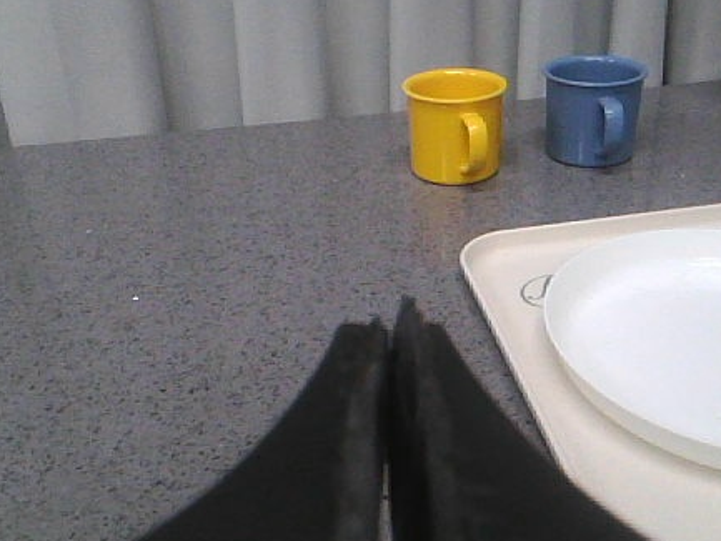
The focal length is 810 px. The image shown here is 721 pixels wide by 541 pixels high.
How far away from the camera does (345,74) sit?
2.416 feet

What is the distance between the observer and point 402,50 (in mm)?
716

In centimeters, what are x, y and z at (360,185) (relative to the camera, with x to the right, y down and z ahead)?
(0.0, -6.2, 59.7)

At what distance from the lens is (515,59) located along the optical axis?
74.7cm

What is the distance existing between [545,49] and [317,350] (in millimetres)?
439

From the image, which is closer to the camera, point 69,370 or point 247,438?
point 247,438

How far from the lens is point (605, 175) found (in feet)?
1.923

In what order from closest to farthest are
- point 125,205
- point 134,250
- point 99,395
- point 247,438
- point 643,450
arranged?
point 643,450, point 247,438, point 99,395, point 134,250, point 125,205

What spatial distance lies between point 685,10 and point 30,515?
685 mm

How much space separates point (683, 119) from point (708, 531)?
461 mm

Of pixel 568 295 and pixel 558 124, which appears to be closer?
pixel 568 295

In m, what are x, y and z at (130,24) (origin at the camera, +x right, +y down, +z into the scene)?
(-0.191, -0.205, 0.674)

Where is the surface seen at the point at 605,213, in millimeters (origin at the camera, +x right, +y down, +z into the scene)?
(162, -37, 534)

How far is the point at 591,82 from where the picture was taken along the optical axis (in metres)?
0.616

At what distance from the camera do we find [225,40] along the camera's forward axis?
2.316ft

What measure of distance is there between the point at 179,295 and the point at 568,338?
218 mm

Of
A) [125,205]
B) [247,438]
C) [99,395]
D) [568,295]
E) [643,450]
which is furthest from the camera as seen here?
[125,205]

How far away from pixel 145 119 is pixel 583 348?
1.520 ft

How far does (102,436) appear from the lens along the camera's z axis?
0.373 m

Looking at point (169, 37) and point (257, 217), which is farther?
point (169, 37)

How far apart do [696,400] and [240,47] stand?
0.489 m

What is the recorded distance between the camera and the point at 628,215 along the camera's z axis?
501 millimetres

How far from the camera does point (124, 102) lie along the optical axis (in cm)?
70.3
